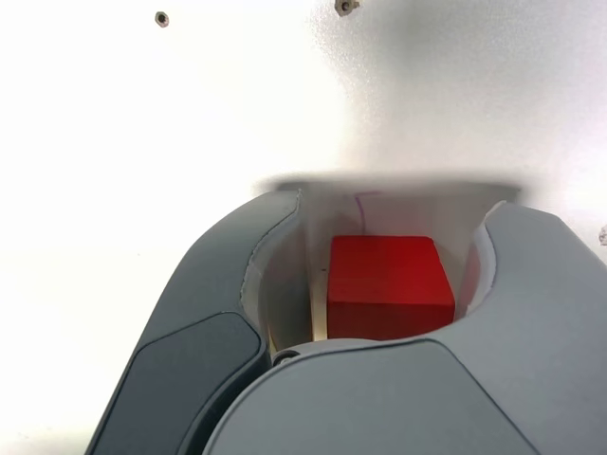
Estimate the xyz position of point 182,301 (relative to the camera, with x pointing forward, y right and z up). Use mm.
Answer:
(79, -25, -16)

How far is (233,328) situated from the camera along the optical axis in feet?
0.235

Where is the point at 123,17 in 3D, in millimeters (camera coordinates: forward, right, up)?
(119, -57, 68)

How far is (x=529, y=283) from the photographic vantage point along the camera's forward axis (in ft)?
0.231

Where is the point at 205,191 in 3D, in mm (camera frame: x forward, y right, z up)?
(148, -38, 14)

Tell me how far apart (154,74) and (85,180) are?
5.6cm

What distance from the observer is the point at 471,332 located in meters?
0.062

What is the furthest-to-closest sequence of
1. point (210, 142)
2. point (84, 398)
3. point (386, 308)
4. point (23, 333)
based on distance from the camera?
point (84, 398) → point (23, 333) → point (210, 142) → point (386, 308)

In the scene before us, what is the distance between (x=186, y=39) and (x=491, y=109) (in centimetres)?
10.3

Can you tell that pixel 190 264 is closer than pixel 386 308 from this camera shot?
Yes

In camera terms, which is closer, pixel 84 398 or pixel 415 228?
pixel 415 228

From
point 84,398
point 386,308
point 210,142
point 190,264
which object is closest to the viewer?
point 190,264

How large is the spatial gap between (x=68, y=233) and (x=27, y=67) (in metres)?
0.069

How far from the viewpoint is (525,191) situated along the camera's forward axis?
13.5 centimetres

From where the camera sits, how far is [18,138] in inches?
5.69

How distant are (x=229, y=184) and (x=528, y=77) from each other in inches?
4.27

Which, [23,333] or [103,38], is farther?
[23,333]

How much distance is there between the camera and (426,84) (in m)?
0.120

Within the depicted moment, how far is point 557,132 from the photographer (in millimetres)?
123

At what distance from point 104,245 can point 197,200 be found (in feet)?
0.175

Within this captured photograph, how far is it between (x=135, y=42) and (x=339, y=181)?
85 mm

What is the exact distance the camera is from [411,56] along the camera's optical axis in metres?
0.117

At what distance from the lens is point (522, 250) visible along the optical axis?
0.260 feet
